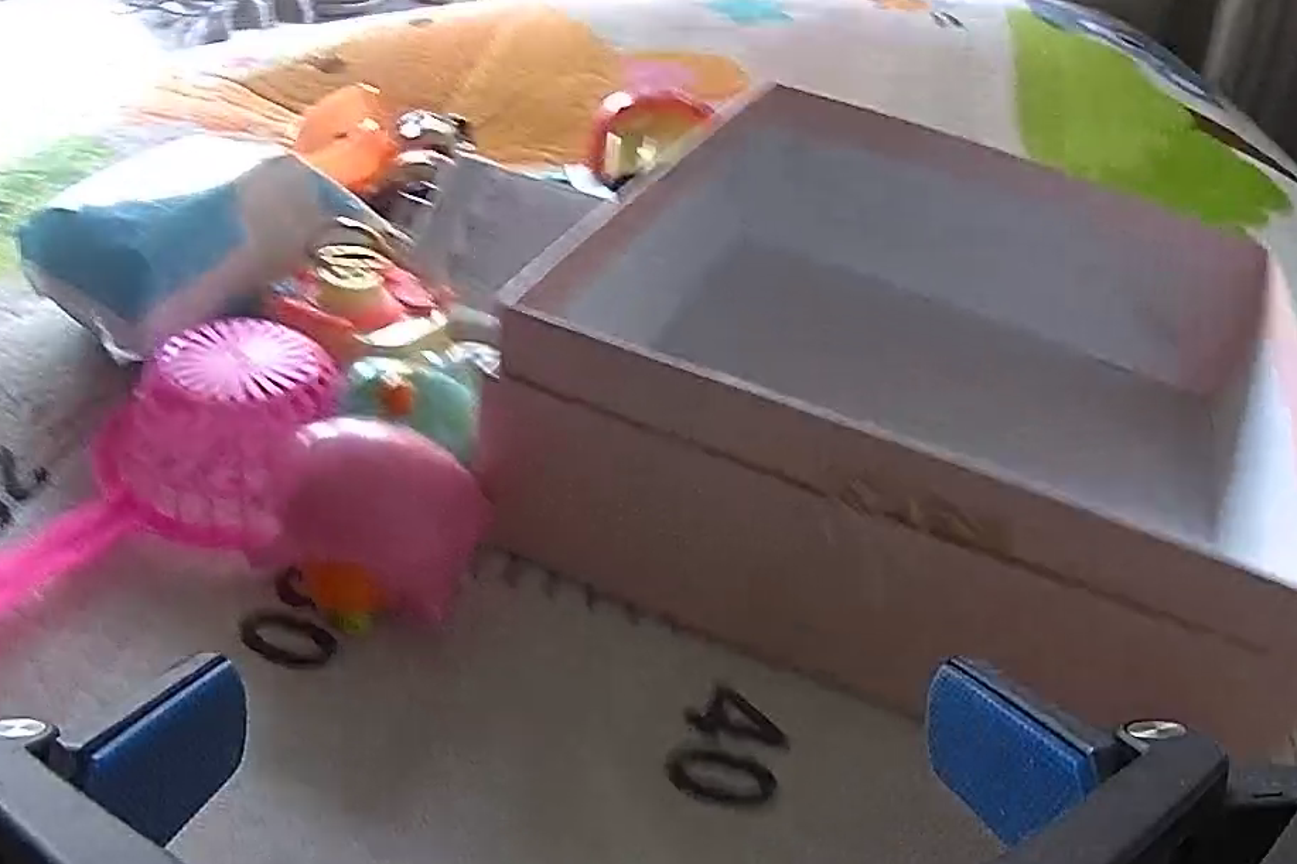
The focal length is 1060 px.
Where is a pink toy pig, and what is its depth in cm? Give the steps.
Pixel: (385, 512)
Endpoints: (277, 483), (465, 566)
Apparent span = √((465 − 277)² + (566 − 483)²) = 206 px
Actual span ≈ 4.6 cm
Distance = focal length × actual span / apparent span = 1060 × 4.6 / 206 = 23.7 cm
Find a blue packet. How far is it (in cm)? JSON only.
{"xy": [144, 243], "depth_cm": 28.1}
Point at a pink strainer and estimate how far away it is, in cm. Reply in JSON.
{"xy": [222, 434], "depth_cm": 24.6}
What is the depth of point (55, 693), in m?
0.206
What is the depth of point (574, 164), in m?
0.451
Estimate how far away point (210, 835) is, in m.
0.186
